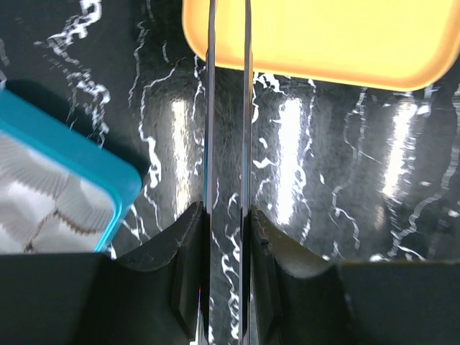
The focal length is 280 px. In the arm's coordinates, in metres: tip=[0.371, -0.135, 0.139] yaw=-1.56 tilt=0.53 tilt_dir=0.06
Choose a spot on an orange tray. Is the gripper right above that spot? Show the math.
Orange tray: at (393, 44)
Spot straight below the gripper: (233, 150)
Gap right in the image ≈ 0.132 m
Gap up in the image ≈ 0.096 m
Image right, in the arm's axes = (cos(yaw), sin(yaw)) = (cos(-1.56), sin(-1.56)) = (0.011, -1.000)
Image up, in the arm's axes = (-sin(yaw), cos(yaw)) = (1.000, 0.011)
Move = gap right × image right + gap up × image up = 0.132 × (0.011, -1.000) + 0.096 × (1.000, 0.011) = (0.097, -0.131) m
Target = tip + move = (0.371, -0.135) + (0.097, -0.131) = (0.468, -0.266) m
Length of the move = √(0.097² + (-0.131)²) = 0.163 m
Lined up (within 0.02 m)? 0.163 ≥ 0.02, so no
